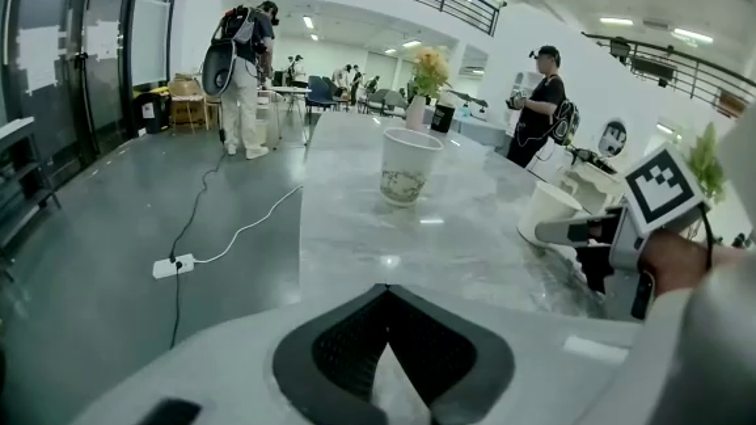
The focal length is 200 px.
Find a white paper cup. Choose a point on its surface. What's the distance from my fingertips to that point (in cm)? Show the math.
Where the fingertips would meet: pixel (402, 278), depth ≈ 11.0 cm
White paper cup: pixel (409, 151), depth ≈ 21.8 cm
Ahead = object depth - fingertip depth = 21.8 - 11.0 = 10.8 cm
Right of the fingertips ≈ 1.5 cm
Down from the fingertips ≈ -9.3 cm
Total distance = √(ahead² + right² + down²) = √(10.8² + 1.5² + (-9.3)²) = 14.3 cm
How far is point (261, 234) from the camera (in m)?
1.029
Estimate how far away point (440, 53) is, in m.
0.588
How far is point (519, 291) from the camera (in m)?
0.168
